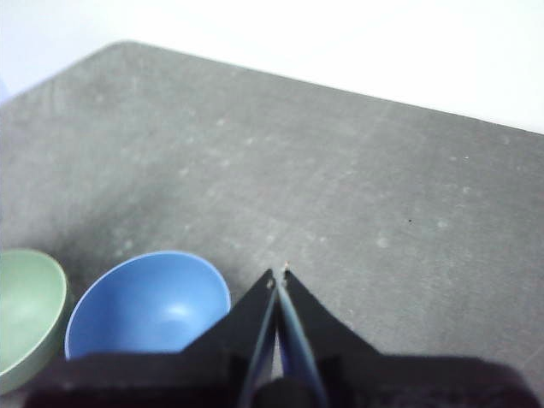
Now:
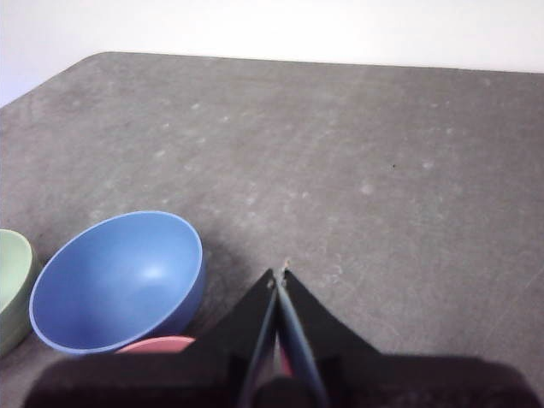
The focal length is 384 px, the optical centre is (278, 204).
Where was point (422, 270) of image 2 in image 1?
[429, 338]
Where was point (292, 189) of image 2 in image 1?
[311, 231]
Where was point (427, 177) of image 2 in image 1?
[440, 238]
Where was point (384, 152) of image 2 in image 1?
[401, 204]
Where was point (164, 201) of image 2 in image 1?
[186, 227]
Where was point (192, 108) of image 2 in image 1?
[217, 123]
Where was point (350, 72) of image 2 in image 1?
[374, 106]
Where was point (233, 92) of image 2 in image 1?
[258, 112]
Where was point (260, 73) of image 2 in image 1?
[285, 94]
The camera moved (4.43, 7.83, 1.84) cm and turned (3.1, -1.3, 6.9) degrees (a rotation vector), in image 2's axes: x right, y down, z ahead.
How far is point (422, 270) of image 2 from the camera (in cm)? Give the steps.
In image 1: (429, 338)
Lens distortion: small
With the camera's turn undone = (429, 338) rotated by (-3.1, 1.3, -6.9) degrees = (459, 343)
Parallax in y = 343 − 270 = 73 px
Pixels from centre = 343 − 204 = 139 px
Depth = (focal length × move down − pixels from centre × move ahead) / parallax = (384 × 7.83 − 139 × 1.84) / 73 = (3006.72 − 255.76) / 73 = 2750.96 / 73 = 37.7 cm
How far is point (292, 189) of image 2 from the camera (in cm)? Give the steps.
In image 1: (311, 231)
Lens distortion: small
With the camera's turn undone = (311, 231) rotated by (-3.1, 1.3, -6.9) degrees = (324, 247)
Parallax in y = 247 − 189 = 58 px
Pixels from centre = 247 − 204 = 43 px
Depth = (focal length × move down − pixels from centre × move ahead) / parallax = (384 × 7.83 − 43 × 1.84) / 58 = (3006.72 − 79.12) / 58 = 2927.6 / 58 = 50.5 cm
